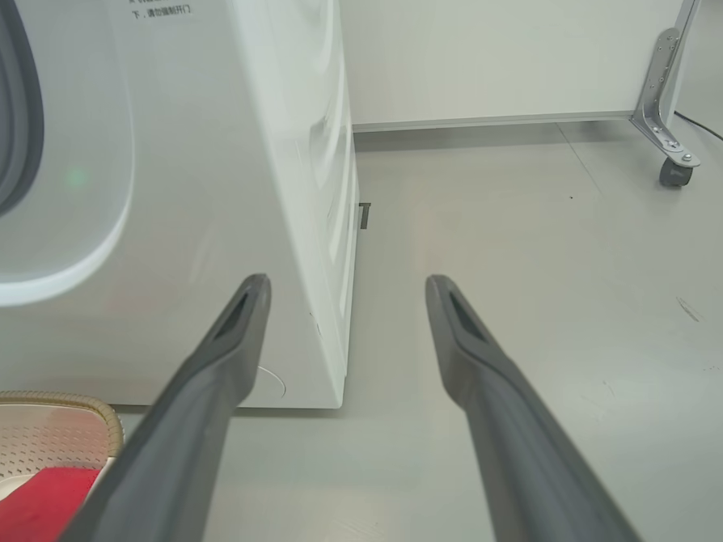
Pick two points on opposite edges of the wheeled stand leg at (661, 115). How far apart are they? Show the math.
Actual size: about 24.1 cm
Opposite edges: (652, 55), (672, 186)
Size in pixels = sqrt((672 - 652)^2 + (186 - 55)^2) = 133 px
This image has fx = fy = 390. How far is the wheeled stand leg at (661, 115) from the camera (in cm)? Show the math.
Depth = focal length * actual size / size in pixels = 390 * 24.1 / 133 = 70.7 cm
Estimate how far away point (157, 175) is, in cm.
24.7
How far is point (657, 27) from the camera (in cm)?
65.1
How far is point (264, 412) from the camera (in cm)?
48.3
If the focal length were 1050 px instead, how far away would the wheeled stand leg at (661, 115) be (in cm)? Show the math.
Depth = focal length * actual size / size in pixels = 1050 * 24.1 / 133 = 190.3 cm
